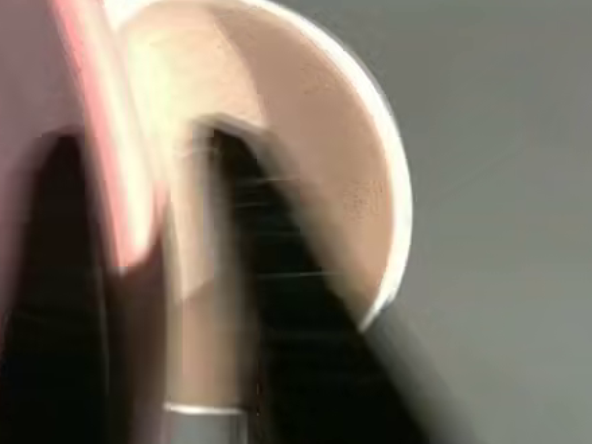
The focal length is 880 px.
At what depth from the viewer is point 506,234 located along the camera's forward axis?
342mm

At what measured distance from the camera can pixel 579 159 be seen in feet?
1.06

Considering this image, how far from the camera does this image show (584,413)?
338 mm

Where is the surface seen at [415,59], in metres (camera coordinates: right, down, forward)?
(0.042, -0.062, 0.350)

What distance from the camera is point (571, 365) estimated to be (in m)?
0.34

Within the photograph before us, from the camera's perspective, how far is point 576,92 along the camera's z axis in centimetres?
31.9

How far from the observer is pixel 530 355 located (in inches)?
13.59

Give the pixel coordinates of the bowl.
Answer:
(287,109)

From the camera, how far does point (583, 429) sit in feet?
1.11

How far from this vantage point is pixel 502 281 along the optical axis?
1.136ft
